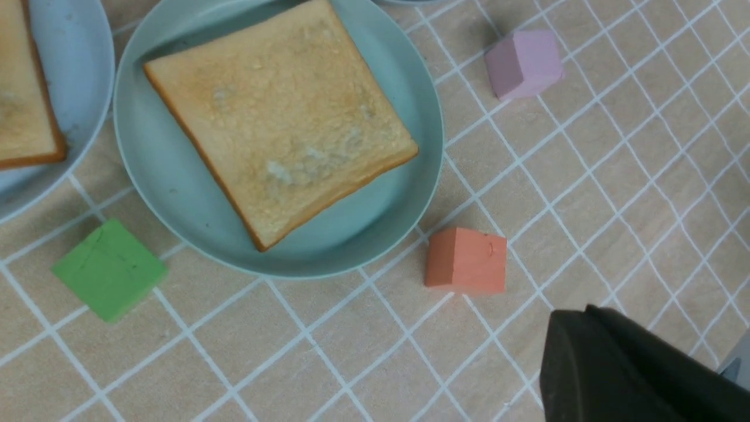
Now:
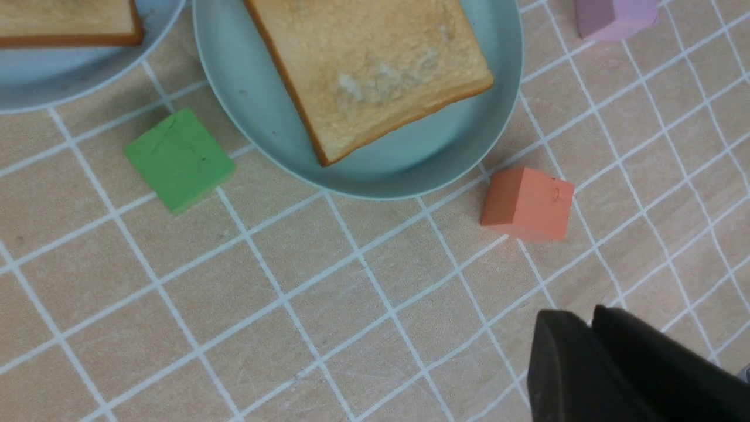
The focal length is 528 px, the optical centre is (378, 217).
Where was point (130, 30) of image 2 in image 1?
[52, 150]
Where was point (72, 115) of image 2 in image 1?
[1, 237]
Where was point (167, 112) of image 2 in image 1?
[98, 222]
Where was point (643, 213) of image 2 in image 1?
[581, 252]
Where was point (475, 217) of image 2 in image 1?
[419, 279]
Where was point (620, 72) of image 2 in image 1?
[539, 124]
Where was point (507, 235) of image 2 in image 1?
[453, 293]
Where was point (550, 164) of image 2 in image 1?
[484, 218]
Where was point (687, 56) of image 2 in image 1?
[599, 101]
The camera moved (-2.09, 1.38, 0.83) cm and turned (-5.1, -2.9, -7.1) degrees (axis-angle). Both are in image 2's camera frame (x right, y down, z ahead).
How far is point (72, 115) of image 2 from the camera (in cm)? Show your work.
In image 1: (1, 237)
Lens distortion: small
With the camera's turn undone = (1, 237) rotated by (5.1, 2.9, 7.1) degrees = (42, 146)
Disparity in y = 146 - 115 = 31 px
Pixels from centre = 146 - 217 = -71 px
Depth = (focal length * move down - pixels from centre * move ahead) / disparity = (528 * 1.38 - (-71) * 0.83) / 31 = (728.64 - (-58.93)) / 31 = 787.57 / 31 = 25.4 cm
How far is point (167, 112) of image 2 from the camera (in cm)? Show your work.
In image 1: (98, 222)
Lens distortion: small
With the camera's turn undone = (98, 222) rotated by (5.1, 2.9, 7.1) degrees = (134, 143)
Disparity in x = 134 - 167 = -33 px
Pixels from centre = 134 - 378 = -244 px
Depth = (focal length * move right - pixels from centre * move ahead) / disparity = (528 * (-2.09) - (-244) * 0.83) / (-33) = (-1103.52 - (-202.52)) / (-33) = -901 / (-33) = 27.3 cm
